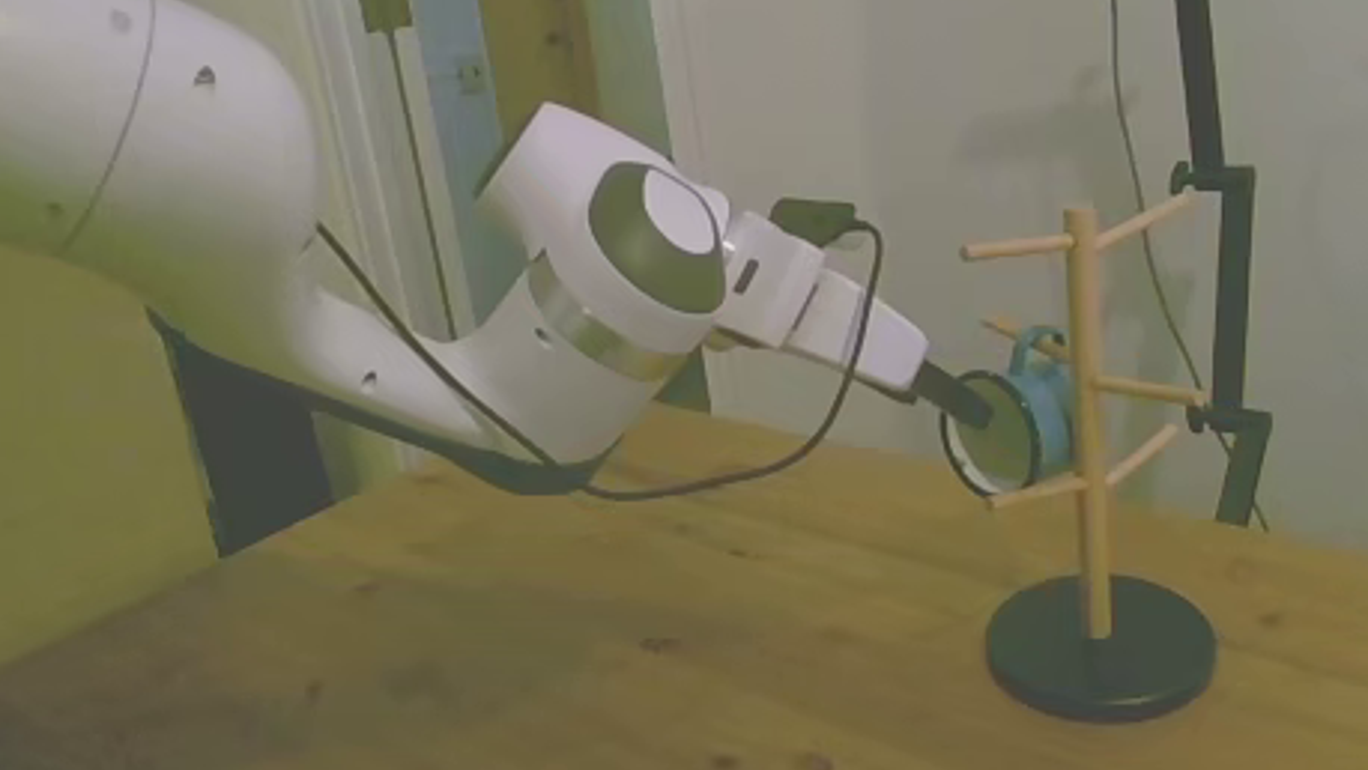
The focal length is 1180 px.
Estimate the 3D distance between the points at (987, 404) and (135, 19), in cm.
52.6
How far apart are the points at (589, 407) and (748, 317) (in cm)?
10.9
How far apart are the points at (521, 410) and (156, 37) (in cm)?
25.2
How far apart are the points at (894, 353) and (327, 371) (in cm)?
30.1
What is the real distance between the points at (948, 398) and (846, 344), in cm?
11.5
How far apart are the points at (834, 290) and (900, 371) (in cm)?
6.0
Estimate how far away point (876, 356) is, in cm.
66.0
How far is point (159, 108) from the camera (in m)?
0.427
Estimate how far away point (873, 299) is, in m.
0.660
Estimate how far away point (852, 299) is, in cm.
65.7
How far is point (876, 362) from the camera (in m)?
0.661
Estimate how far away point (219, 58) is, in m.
0.451
